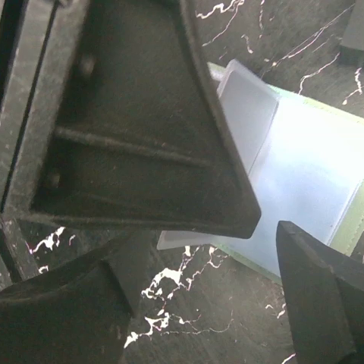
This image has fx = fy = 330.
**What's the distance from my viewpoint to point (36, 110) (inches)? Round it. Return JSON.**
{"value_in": 3}

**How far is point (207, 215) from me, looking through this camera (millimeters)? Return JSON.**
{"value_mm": 114}

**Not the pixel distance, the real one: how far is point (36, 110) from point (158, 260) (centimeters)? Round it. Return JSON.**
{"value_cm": 17}

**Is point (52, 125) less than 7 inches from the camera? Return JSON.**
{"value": true}

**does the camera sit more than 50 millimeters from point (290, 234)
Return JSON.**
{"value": true}

